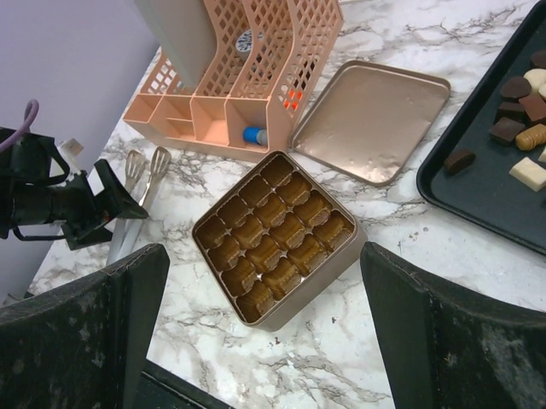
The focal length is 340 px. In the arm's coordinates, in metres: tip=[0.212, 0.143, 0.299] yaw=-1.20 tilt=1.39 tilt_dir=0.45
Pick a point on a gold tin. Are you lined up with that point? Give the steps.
Gold tin: pixel (273, 234)
Going straight down, the gripper lands at: (379, 334)
Offset right in the image ≈ -0.111 m
Offset up in the image ≈ 0.127 m
Image right, in the arm's axes = (cos(yaw), sin(yaw)) = (cos(-1.20), sin(-1.20)) = (0.362, -0.932)
Image up, in the arm's axes = (-sin(yaw), cos(yaw)) = (0.932, 0.362)
Move = offset right × image right + offset up × image up = -0.111 × (0.362, -0.932) + 0.127 × (0.932, 0.362) = (0.078, 0.149) m
New position = tip + move = (0.212, 0.143) + (0.078, 0.149) = (0.290, 0.292) m
Length of the move = √(0.078² + 0.149²) = 0.168 m
Lined up (within 0.02 m)? 0.168 ≥ 0.02, so no
